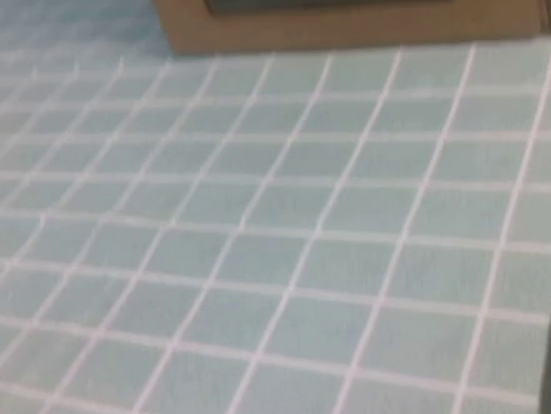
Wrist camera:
**Question:** Distance from the spot at pixel (279, 248) to the spot at pixel (144, 59) in centimetres? Roughly is fine. Write numbers in words.
**Answer:** twenty-four centimetres

**Question:** dist the spot at pixel (527, 304) to the spot at pixel (230, 399) in centimetres? Roughly is fine. Write numbers in words.
**Answer:** twelve centimetres

**Question:** What's the length of the vector from the spot at pixel (305, 363) to the spot at pixel (484, 148) in centimetres? Roughly is fine. Write numbers in words.
**Answer:** fifteen centimetres

